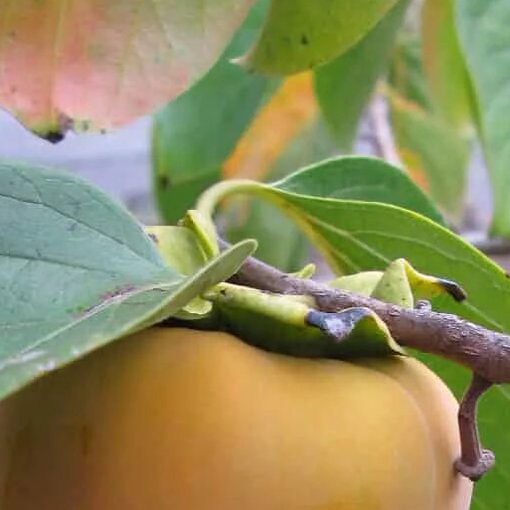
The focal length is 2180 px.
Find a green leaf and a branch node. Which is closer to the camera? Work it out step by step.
Green leaf: at (508, 419), depth ≈ 36.8 cm
Branch node: at (471, 434), depth ≈ 31.4 cm
Comparison: 31.4 < 36.8
Closer: branch node
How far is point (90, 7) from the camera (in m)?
0.344
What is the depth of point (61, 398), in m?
0.312
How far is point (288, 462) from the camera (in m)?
0.306
